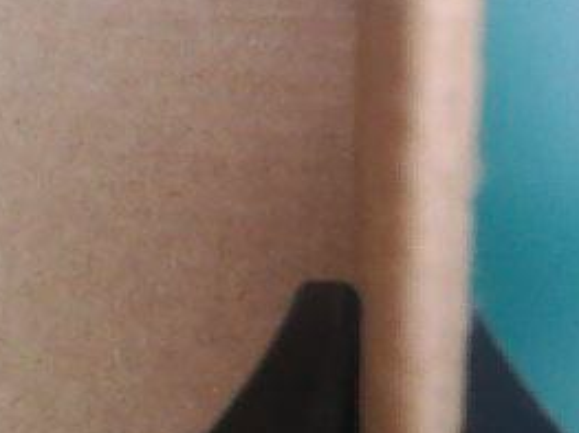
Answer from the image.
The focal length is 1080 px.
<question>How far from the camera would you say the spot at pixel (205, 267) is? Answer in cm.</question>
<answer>The depth is 16.5 cm.</answer>
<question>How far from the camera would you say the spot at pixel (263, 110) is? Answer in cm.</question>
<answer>The depth is 16.0 cm.</answer>
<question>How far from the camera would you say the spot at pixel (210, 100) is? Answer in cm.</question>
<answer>The depth is 16.0 cm.</answer>
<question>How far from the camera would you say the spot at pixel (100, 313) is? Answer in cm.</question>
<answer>The depth is 16.8 cm.</answer>
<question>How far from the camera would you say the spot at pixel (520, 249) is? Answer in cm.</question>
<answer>The depth is 15.7 cm.</answer>
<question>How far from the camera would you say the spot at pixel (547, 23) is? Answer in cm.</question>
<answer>The depth is 15.1 cm.</answer>
